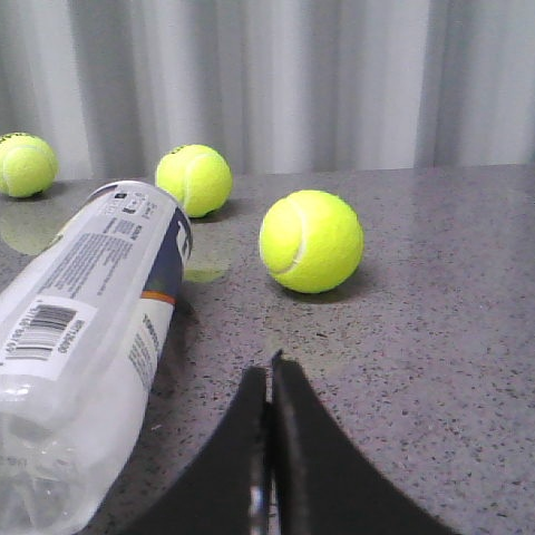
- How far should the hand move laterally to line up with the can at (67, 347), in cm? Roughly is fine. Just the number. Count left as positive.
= 7
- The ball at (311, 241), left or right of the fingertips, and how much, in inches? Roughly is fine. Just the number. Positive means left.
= -1
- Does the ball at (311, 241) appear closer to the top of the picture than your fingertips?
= yes
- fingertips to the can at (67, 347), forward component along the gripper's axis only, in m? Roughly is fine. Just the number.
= 0.07
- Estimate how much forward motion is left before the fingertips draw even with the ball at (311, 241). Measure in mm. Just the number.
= 213
